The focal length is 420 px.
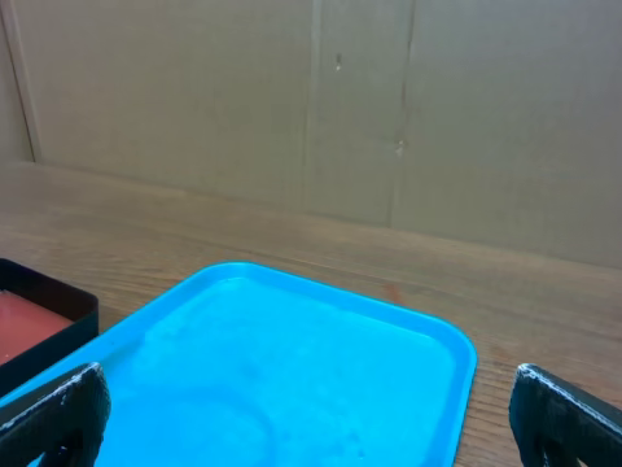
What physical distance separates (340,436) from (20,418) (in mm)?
261

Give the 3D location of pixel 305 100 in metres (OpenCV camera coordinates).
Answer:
(-0.009, -0.197, 0.623)

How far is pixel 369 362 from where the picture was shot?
1.188 ft

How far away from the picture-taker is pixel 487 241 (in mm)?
580

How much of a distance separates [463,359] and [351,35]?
0.43m

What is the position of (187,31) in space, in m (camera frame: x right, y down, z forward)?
(-0.198, -0.323, 0.667)

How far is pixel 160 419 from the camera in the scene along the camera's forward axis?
0.30 m

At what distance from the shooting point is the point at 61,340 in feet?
1.12

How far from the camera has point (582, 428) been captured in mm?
72

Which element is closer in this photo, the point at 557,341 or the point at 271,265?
the point at 557,341

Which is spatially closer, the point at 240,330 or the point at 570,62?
the point at 240,330

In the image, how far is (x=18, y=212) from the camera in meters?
0.67

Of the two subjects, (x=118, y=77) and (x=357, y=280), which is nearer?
(x=357, y=280)

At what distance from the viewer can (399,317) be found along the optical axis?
0.41m

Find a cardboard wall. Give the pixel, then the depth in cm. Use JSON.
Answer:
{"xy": [415, 104], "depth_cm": 55.9}

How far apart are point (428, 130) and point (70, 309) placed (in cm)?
47.0

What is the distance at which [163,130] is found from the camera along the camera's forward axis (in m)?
0.76
